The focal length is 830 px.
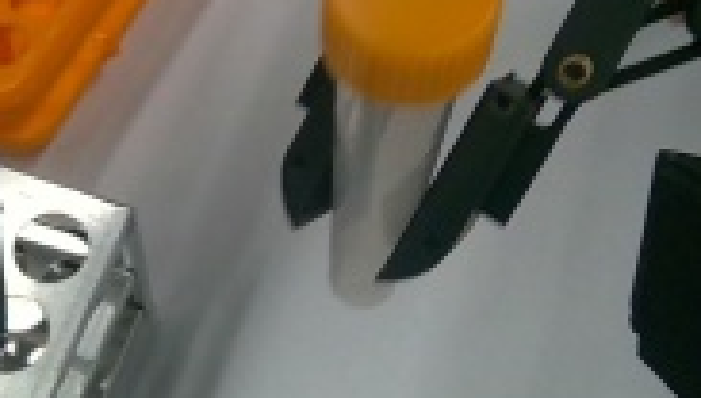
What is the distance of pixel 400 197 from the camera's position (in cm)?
13.8

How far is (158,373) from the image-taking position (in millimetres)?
264

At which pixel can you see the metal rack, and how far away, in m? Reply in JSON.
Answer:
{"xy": [28, 334], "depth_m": 0.191}

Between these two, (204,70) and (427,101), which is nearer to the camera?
(427,101)

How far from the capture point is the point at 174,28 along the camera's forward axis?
0.323 m

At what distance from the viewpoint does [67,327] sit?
0.631ft

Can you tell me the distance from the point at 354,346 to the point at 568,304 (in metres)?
0.076

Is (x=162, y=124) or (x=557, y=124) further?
(x=162, y=124)

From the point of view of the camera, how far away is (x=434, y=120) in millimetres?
119

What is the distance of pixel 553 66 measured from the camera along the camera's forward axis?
0.136m

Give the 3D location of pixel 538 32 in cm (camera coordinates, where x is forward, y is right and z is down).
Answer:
(34.7, 7.5, -6.8)

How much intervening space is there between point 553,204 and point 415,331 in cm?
7.2

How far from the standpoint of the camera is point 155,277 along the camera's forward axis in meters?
0.277

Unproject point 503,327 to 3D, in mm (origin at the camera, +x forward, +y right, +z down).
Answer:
(289, 50, 42)

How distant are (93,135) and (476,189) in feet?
0.638

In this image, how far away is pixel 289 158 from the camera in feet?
0.500

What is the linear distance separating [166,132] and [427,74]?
8.37 inches

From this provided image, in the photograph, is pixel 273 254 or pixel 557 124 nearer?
pixel 557 124
